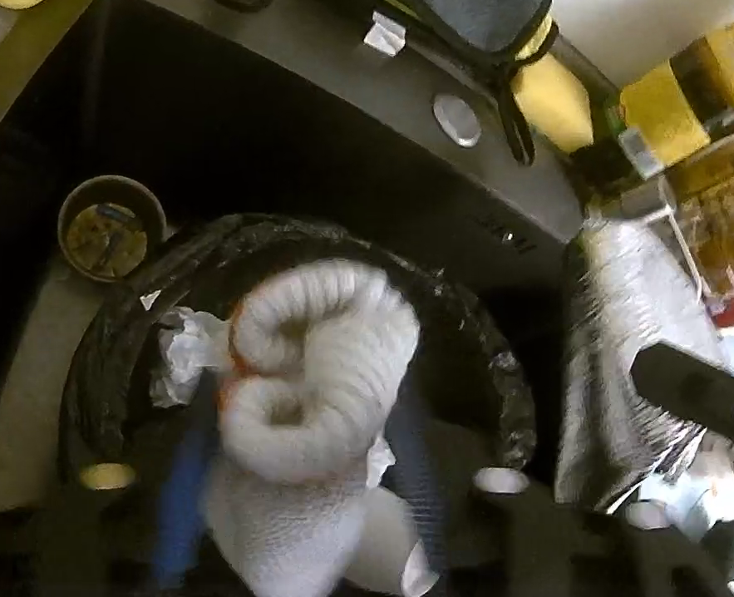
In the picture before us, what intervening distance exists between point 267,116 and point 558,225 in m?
0.194

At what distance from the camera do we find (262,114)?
25.3 cm

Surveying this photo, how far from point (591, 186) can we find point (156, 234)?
1.040ft

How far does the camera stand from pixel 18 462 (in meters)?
0.265

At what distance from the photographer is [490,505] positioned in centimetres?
8.2

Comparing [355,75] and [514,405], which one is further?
[514,405]

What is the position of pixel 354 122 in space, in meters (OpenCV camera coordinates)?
(-0.005, -0.090, 0.253)

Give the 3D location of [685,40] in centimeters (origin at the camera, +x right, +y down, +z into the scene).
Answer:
(24.6, -18.2, 29.4)

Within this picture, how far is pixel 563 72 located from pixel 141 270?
30.8cm

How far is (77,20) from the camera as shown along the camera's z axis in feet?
0.568

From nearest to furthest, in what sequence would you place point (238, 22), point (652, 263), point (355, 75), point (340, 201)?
point (652, 263), point (238, 22), point (355, 75), point (340, 201)

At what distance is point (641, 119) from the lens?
30.3 centimetres

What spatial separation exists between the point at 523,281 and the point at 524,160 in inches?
3.45

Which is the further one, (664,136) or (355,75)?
(664,136)

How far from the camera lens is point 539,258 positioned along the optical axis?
330mm

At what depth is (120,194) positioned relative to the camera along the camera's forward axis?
0.323 m

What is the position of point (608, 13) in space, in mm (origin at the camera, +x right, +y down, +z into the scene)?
(179, -196, 297)

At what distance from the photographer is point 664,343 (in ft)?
0.461

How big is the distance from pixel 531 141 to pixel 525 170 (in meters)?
0.019

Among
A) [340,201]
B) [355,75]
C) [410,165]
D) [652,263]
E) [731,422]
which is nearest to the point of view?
[731,422]

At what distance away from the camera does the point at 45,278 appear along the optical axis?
0.298 meters

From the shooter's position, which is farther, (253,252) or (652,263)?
(253,252)

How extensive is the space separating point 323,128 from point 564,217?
0.565ft
